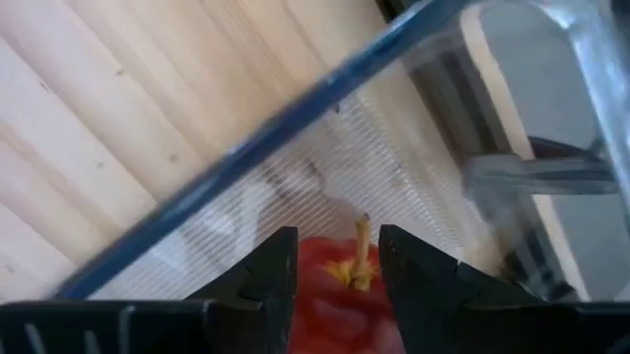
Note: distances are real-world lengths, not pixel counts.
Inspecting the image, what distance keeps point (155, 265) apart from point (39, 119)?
83 mm

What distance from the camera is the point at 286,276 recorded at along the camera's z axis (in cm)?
7.8

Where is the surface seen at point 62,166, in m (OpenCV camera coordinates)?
(-0.112, -0.006, 0.141)

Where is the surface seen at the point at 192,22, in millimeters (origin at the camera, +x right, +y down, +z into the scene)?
(-51, -66, 133)

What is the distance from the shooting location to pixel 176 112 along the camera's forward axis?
14.3 centimetres

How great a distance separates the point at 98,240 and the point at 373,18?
0.168m

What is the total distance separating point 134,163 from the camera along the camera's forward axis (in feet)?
0.478

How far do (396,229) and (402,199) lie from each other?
0.252 feet

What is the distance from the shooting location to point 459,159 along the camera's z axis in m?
0.171

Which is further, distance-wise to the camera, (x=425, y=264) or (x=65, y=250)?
(x=65, y=250)

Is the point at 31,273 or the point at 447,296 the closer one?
the point at 447,296

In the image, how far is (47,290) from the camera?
6.15 inches

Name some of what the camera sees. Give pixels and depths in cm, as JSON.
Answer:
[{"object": "stemmed fruit", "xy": [339, 285], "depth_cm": 13.5}]

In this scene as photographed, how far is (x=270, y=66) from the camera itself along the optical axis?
0.144m

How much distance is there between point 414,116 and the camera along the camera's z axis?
0.161m

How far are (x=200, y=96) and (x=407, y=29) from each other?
0.099m

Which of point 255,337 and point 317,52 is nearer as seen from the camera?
point 255,337

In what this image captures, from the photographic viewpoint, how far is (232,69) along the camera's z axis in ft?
0.464
